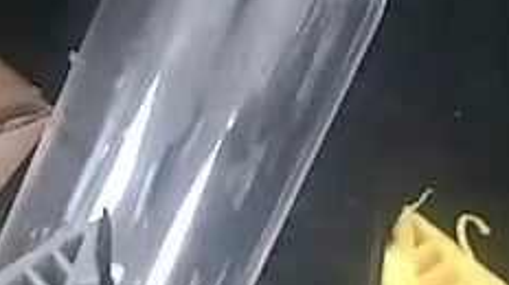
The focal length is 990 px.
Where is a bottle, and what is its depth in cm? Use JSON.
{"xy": [235, 18], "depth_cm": 15.8}
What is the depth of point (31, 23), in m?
0.199
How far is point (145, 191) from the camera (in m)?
0.160
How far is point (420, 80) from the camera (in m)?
0.187
